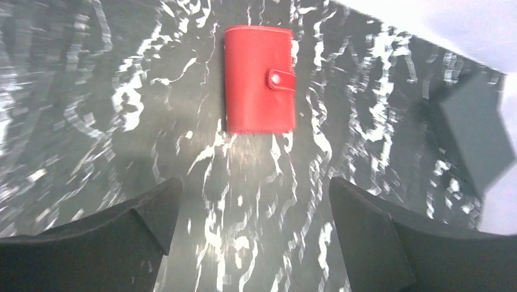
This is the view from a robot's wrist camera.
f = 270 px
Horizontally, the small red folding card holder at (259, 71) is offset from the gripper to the right.
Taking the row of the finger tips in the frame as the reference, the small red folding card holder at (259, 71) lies above it.
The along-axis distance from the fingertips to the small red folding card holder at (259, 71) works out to 6.3 in.
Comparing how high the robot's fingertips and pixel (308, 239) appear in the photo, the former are higher.
